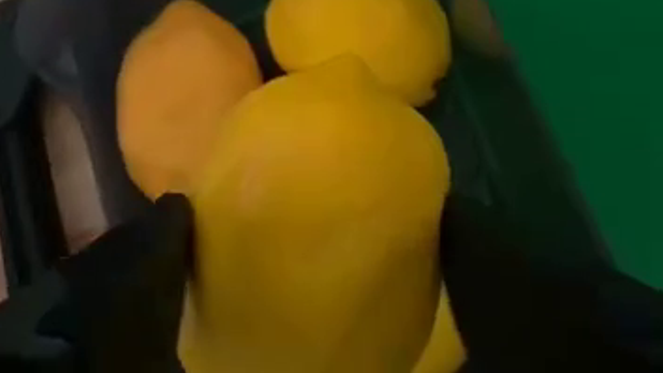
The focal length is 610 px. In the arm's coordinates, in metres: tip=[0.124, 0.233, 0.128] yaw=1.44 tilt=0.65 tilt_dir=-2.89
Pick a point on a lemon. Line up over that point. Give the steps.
Lemon: pixel (317, 248)
Spot straight below the gripper: (320, 225)
Gap right in the picture ~ 0.003 m
Gap up in the picture ~ -0.004 m
Picture right, in the arm's axes = (cos(yaw), sin(yaw)) = (cos(1.44), sin(1.44)) = (0.130, 0.991)
Picture up, in the arm's axes = (-sin(yaw), cos(yaw)) = (-0.991, 0.130)
Move = gap right * picture right + gap up * picture up = 0.003 * (0.130, 0.991) + (-0.004) * (-0.991, 0.130) = (0.004, 0.002) m
Target = tip + move = (0.124, 0.233) + (0.004, 0.002) = (0.128, 0.235) m
Length of the move = sqrt(0.004**2 + 0.002**2) = 0.004 m
Lined up already (within 0.02 m)? 0.004 < 0.02, so yes
